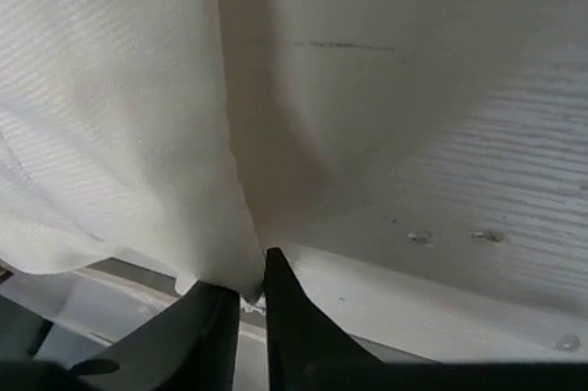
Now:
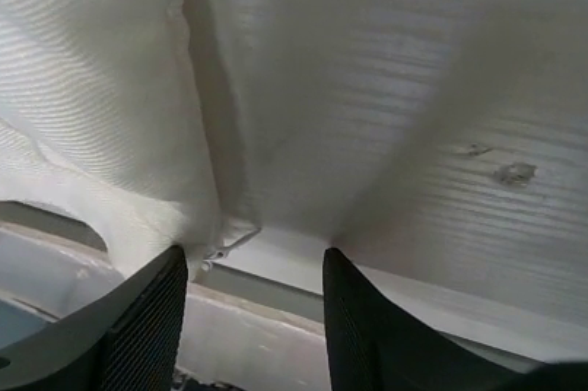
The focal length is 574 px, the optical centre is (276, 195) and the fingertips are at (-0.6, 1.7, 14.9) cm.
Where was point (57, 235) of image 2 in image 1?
[123, 277]
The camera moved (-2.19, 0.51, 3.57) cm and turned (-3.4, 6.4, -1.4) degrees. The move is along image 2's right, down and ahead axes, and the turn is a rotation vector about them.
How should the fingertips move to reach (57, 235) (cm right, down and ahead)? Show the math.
Same point in image 1: (123, 277)
Lens distortion: small
With the camera's turn undone = (123, 277) rotated by (3.4, -6.4, 1.4) degrees = (52, 240)
Shift in x = 52 − 57 = -5 px, too small to triangulate
Depth ≈ 26.7 cm
Right of the camera = (x − centre x) × depth / focal length = (57 − 276) × 26.7 / 574 = -10.2 cm
Down from the camera = (y − centre y) × depth / focal length = (235 − 195) × 26.7 / 574 = 1.9 cm
From the fingertips = (right, down, depth) − fingertips = (-10.2, 1.9, 26.7) − (-0.6, 1.7, 14.9) = (-9.6, 0.2, 11.8) cm
Is that point where the fingertips would close? no
